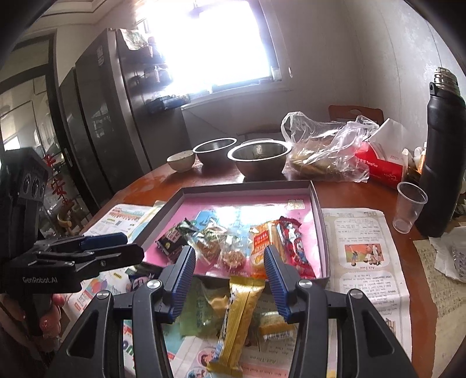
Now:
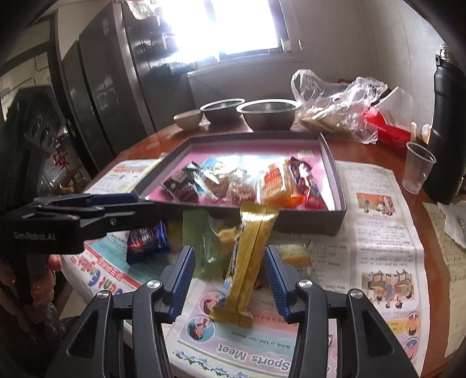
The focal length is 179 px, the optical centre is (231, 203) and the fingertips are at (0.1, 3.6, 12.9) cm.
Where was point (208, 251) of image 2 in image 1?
[203, 314]
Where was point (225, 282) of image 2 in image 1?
[218, 344]
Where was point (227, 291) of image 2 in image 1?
[220, 352]
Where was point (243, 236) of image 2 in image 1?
[232, 309]
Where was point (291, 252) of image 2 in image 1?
[275, 319]
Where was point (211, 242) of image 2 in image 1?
[205, 305]
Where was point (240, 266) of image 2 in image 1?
[230, 334]
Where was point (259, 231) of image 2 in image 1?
[246, 304]
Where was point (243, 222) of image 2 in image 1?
[232, 294]
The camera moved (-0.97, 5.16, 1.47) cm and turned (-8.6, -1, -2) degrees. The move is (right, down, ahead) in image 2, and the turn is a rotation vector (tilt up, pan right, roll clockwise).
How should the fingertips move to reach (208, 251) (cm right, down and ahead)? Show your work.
Same point in image 1: (203, 314)
Lens distortion: too large to triangulate
Estimated depth ≈ 18.5 cm
Right of the camera = (x − centre x) × depth / focal length = (208 − 231) × 18.5 / 179 = -2.4 cm
Down from the camera = (y − centre y) × depth / focal length = (251 − 203) × 18.5 / 179 = 5.0 cm
Offset = (right, down, depth) − fingertips = (-2.4, 5.0, 18.5) − (0.1, 3.6, 12.9) = (-2.5, 1.4, 5.6) cm
Would closing now pinch that exact spot? no
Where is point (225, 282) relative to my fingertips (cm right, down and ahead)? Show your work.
Same point in image 1: (218, 344)
Lens distortion: too large to triangulate
Estimated depth ≈ 14.7 cm
Right of the camera ≈ -0.5 cm
Down from the camera ≈ 7.0 cm
Offset = (right, down, depth) − fingertips = (-0.5, 7.0, 14.7) − (0.1, 3.6, 12.9) = (-0.6, 3.4, 1.8) cm
Would closing now pinch that exact spot? no
